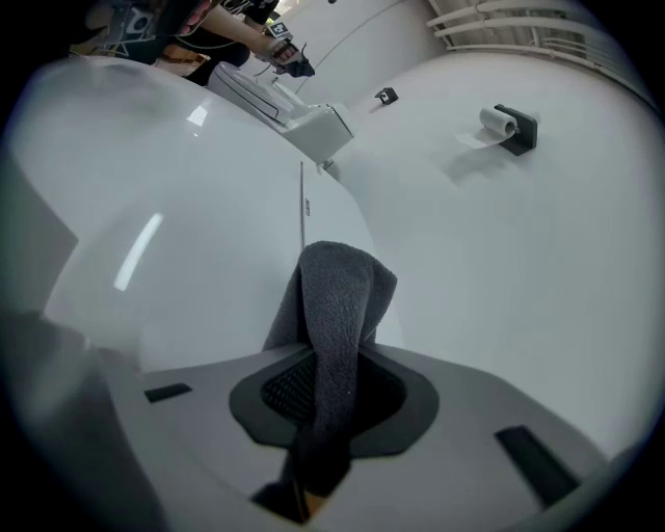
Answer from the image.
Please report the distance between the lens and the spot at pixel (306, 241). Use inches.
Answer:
6.5 in
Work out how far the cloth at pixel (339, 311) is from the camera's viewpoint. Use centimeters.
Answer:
9.1 cm
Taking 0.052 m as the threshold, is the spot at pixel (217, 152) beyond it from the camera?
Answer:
yes
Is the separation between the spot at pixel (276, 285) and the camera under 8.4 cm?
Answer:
no
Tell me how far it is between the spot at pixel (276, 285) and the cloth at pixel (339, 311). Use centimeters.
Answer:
5.6 cm
